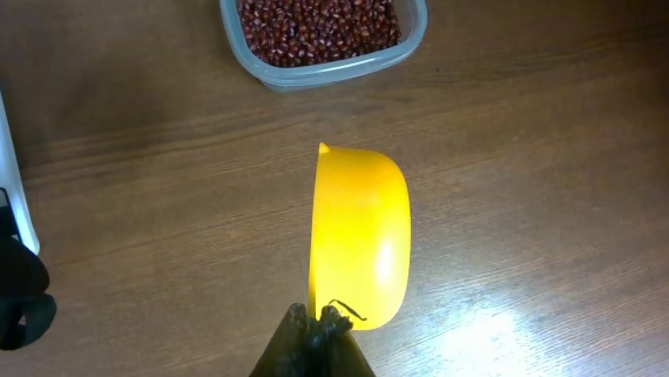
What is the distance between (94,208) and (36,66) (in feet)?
0.452

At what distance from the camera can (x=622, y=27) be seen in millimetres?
442

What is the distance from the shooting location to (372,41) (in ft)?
1.106

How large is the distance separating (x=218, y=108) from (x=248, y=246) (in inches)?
5.04

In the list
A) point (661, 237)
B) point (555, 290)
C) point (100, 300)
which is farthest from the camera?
point (661, 237)

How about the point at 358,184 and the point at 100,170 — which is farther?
the point at 100,170

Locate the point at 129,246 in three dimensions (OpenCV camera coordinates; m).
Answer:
(-0.174, 0.049, 0.315)

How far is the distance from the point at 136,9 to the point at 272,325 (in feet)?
1.031

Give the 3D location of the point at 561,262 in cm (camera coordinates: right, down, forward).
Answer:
(22.4, 7.3, 38.6)

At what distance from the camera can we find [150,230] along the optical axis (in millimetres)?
319

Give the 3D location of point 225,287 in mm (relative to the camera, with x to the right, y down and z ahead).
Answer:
(-94, 85, 325)

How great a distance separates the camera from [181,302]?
31.6cm

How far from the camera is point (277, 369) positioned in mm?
62

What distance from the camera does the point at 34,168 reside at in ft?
1.011

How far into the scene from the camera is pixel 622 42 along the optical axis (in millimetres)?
439

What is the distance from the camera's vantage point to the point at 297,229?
343mm

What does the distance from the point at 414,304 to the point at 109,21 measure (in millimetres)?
382

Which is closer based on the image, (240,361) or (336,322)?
(336,322)

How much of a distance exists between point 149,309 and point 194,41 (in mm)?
243

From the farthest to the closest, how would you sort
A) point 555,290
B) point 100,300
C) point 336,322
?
point 555,290
point 100,300
point 336,322

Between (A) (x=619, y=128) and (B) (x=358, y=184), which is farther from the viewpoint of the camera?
(A) (x=619, y=128)

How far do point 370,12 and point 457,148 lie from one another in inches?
6.06

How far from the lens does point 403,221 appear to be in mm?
98
